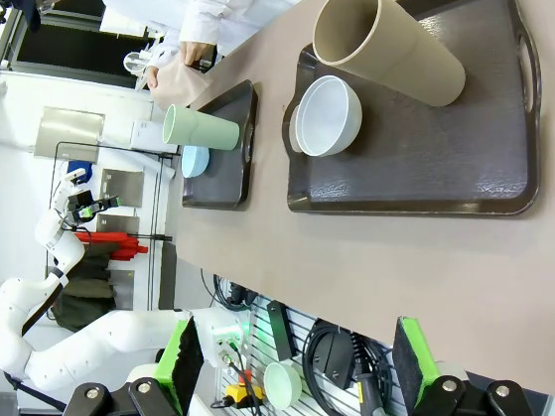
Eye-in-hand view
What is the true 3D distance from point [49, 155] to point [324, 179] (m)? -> Approximately 4.0 m
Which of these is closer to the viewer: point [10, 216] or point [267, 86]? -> Point [267, 86]
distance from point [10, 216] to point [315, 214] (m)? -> Approximately 4.0 m
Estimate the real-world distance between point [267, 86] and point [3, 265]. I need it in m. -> Approximately 4.0 m
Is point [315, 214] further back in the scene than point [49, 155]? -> No
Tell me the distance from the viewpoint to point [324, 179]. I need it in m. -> Approximately 0.5 m
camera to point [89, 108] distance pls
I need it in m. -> Approximately 3.7 m
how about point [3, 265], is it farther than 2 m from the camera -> Yes
